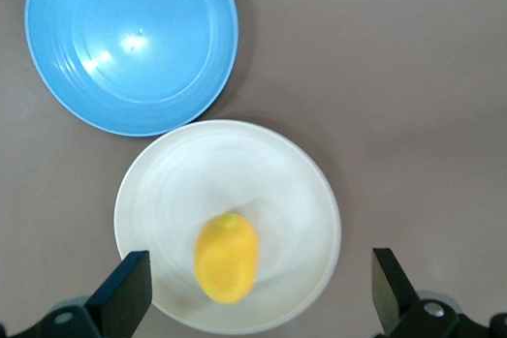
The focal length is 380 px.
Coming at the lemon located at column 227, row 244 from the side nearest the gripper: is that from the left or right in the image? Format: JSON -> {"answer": "right"}
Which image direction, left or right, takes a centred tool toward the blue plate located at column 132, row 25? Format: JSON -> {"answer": "left"}
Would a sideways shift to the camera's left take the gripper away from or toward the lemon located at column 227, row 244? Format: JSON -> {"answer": "toward"}
